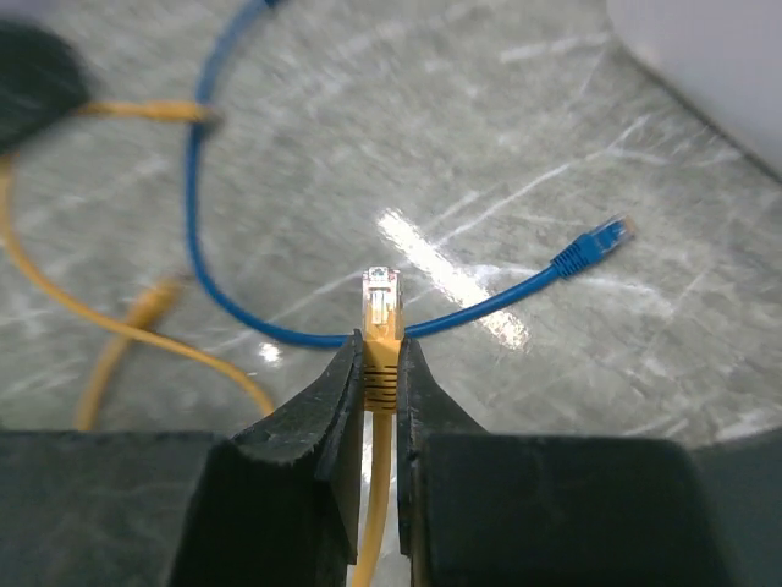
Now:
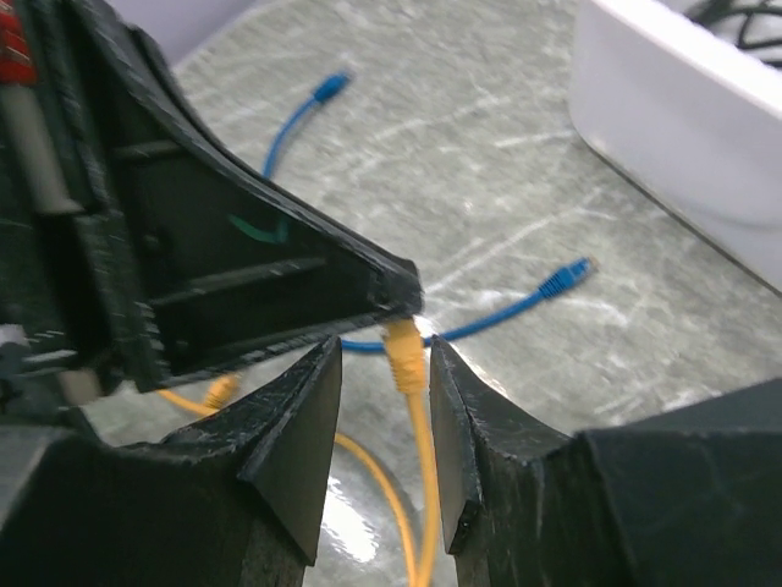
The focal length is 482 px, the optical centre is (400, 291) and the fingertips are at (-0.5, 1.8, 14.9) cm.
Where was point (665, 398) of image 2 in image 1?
[720, 420]
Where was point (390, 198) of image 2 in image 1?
[357, 137]
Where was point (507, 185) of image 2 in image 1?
[514, 115]
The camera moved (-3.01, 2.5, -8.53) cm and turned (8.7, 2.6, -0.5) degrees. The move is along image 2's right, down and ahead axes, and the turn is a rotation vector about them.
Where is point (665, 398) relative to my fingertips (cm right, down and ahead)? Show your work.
Same point in image 1: (720, 420)
Lens distortion: small
With the camera's turn undone = (720, 420) rotated by (-8.7, -2.6, 0.5) degrees = (704, 500)
Disparity in y = 500 - 398 = 102 px
Pixels from centre = 500 - 291 = 209 px
Depth = (focal length * move down - pixels from centre * move ahead) / disparity = (482 * 2.5 - 209 * (-8.53)) / 102 = (1205 - (-1782.77)) / 102 = 2987.77 / 102 = 29.3 cm
Right of the camera = (x - centre x) * depth / focal length = (665 - 400) * 29.3 / 482 = 16.1 cm
Down from the camera = (y - centre y) * depth / focal length = (398 - 291) * 29.3 / 482 = 6.5 cm
From the fingertips = (right, down, depth) - fingertips = (16.1, 6.5, 29.3) - (-0.5, 1.8, 14.9) = (16.6, 4.7, 14.4) cm
Is that point where the fingertips would close? no
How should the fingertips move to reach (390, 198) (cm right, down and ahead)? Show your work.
Same point in image 1: (357, 137)
Lens distortion: small
With the camera's turn undone = (357, 137) rotated by (-8.7, -2.6, 0.5) degrees = (338, 214)
Disparity in x = 338 - 390 = -52 px
Pixels from centre = 338 - 400 = -62 px
Depth = (focal length * move right - pixels from centre * move ahead) / disparity = (482 * (-3.01) - (-62) * (-8.53)) / (-52) = (-1450.82 - 528.86) / (-52) = -1979.68 / (-52) = 38.1 cm
Right of the camera = (x - centre x) * depth / focal length = (390 - 400) * 38.1 / 482 = -0.8 cm
Down from the camera = (y - centre y) * depth / focal length = (198 - 291) * 38.1 / 482 = -7.4 cm
From the fingertips = (right, down, depth) - fingertips = (-0.8, -7.4, 38.1) - (-0.5, 1.8, 14.9) = (-0.3, -9.2, 23.2) cm
Is that point where the fingertips would close? no
